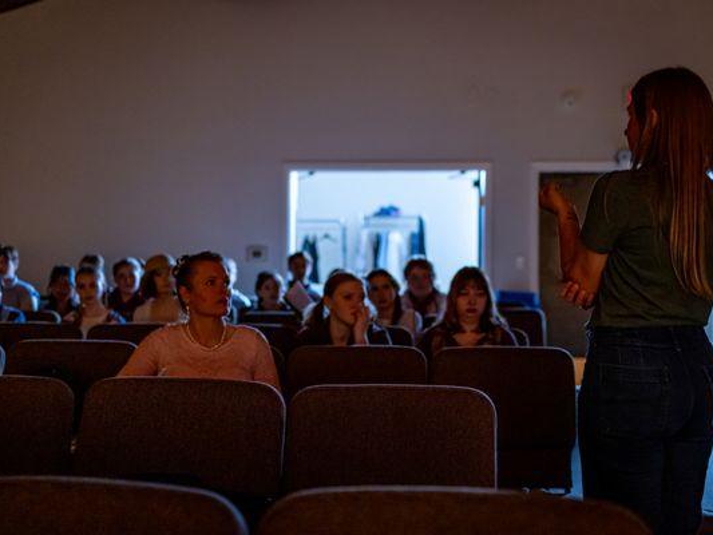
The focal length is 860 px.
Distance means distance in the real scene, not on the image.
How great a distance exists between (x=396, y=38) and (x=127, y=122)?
2.61m

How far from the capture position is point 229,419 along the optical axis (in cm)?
213

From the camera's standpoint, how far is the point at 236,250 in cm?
795

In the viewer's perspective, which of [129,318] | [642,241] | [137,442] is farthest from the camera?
[129,318]

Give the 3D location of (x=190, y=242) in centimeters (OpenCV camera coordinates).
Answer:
(-154, -23, 796)

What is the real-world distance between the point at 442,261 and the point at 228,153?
5.53m

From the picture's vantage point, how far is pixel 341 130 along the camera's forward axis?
7871 millimetres

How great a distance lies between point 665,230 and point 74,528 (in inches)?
48.2

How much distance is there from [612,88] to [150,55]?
14.0 feet

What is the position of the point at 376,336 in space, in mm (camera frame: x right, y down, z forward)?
(99, 340, 4223)

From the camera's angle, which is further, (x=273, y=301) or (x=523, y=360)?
(x=273, y=301)

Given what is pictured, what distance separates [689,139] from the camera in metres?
1.74

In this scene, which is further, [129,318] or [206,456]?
[129,318]

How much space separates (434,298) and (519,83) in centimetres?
251

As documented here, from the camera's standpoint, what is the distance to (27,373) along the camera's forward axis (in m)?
3.35

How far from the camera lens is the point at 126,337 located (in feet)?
13.6

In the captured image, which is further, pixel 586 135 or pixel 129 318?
pixel 586 135

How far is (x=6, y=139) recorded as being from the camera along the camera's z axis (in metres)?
8.03

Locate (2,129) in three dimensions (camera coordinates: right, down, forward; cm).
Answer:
(-333, -130, 804)

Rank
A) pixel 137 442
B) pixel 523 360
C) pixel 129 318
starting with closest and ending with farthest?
1. pixel 137 442
2. pixel 523 360
3. pixel 129 318

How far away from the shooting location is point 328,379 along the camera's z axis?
10.6ft

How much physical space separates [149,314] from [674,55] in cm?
527

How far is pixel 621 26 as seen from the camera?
772cm
